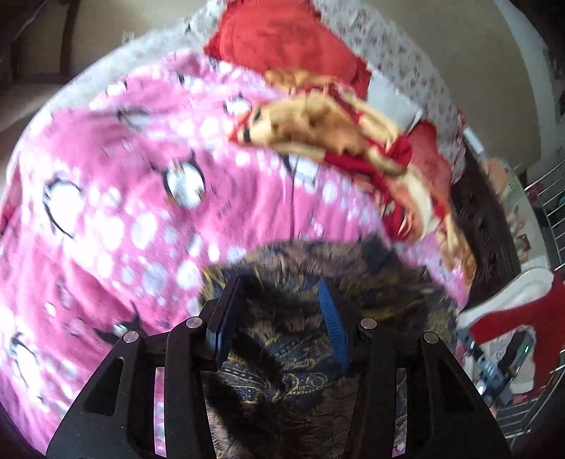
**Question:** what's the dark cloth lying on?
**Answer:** it's lying on a pink blanket with white spots and penguins on it.

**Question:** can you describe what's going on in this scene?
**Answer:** a black gripper is reaching over a crumpled dark patterned cloth lying on pink bedding. behind it there's a bunched-up yellow and red cloth and something red and soft. the view is curved like a wide-angle lens, with some clutter off to the right.

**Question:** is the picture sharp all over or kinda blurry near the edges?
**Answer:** blurry near the edges

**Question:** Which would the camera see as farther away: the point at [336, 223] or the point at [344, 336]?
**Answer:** point at [336, 223]

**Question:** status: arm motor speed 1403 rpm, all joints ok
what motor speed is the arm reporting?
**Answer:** the arm motor speed is 1403 rpm.

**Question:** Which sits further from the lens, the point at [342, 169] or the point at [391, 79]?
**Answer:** point at [391, 79]

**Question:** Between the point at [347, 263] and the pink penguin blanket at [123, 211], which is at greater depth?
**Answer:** point at [347, 263]

